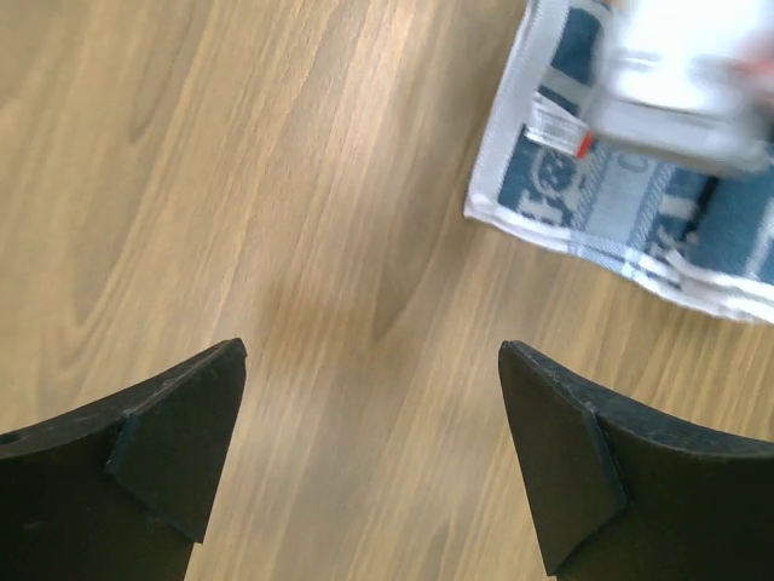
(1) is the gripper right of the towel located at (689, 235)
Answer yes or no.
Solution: no
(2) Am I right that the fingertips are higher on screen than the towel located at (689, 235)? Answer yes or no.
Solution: No.
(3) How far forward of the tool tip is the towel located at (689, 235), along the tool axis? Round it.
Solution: 9 cm forward.
